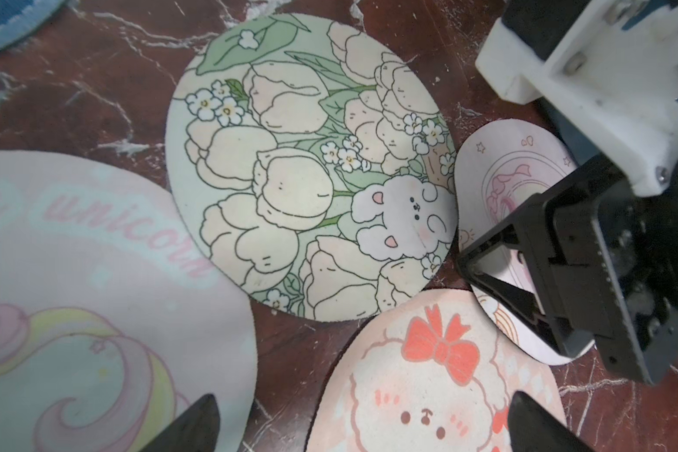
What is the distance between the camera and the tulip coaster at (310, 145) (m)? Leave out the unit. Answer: 0.174
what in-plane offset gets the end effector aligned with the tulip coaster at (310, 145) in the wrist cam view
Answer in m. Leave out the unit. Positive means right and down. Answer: [-0.031, -0.056]
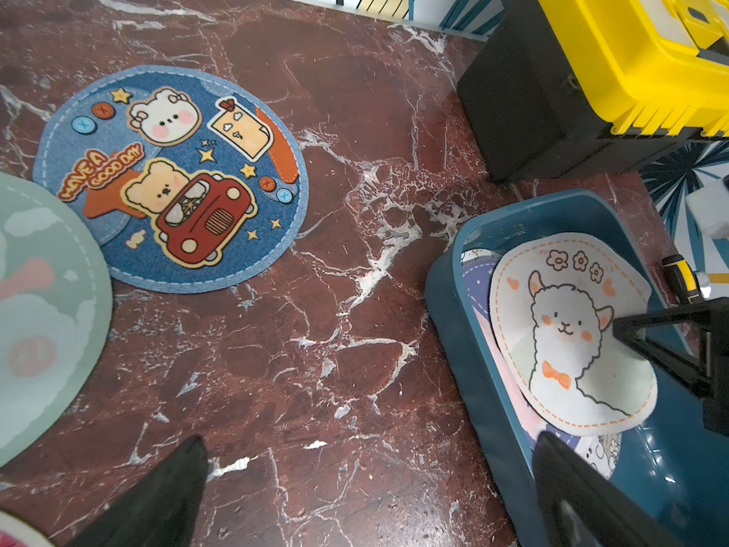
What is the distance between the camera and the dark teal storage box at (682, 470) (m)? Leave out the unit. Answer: 0.348
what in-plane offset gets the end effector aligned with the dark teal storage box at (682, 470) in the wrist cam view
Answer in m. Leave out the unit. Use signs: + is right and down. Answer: [0.331, 0.256]
